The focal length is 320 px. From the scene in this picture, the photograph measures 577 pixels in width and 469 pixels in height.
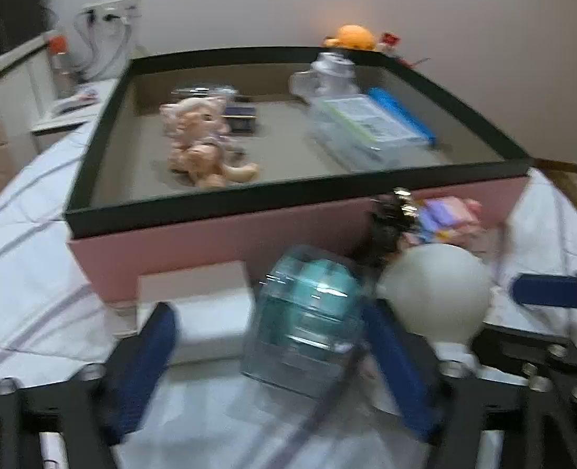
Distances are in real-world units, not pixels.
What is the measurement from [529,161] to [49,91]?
137.3 cm

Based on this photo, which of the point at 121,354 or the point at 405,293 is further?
the point at 405,293

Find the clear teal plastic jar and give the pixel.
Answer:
[306,314]

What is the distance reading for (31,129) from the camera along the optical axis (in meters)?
0.810

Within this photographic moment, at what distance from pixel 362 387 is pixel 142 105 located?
302 millimetres

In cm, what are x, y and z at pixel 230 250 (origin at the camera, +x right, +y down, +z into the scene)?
(-2.5, 0.7, 14.0)

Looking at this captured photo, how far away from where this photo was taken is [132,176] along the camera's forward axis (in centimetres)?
20.8

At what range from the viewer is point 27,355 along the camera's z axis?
4.34 inches

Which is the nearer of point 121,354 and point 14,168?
point 121,354

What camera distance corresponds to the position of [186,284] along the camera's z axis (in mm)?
134

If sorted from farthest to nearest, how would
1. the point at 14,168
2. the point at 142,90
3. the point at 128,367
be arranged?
the point at 14,168, the point at 142,90, the point at 128,367

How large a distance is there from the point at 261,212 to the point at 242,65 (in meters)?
0.230

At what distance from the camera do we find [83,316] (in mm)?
133

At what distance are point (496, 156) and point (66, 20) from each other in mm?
1455

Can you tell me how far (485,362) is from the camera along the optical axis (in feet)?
0.352

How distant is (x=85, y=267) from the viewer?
123 mm

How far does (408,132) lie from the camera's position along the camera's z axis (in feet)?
0.719

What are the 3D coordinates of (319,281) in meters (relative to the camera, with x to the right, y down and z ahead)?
(0.010, 0.016, 0.108)
